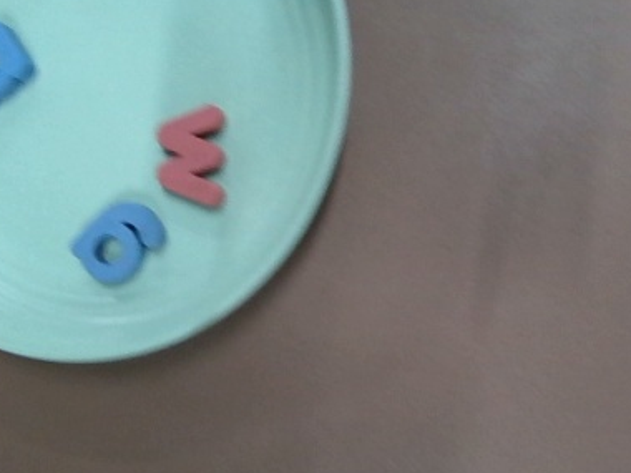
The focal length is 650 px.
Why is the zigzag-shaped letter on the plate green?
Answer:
It's actually red, not green.
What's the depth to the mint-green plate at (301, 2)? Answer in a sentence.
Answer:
In this image, the depth of the mint-green plate at (301, 2) is roughly 23.7cm.
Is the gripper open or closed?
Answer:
Can't tell; no gripper is visible.
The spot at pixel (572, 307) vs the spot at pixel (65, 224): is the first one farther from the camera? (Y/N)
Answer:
N
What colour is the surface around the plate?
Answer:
It is a greyish brown.
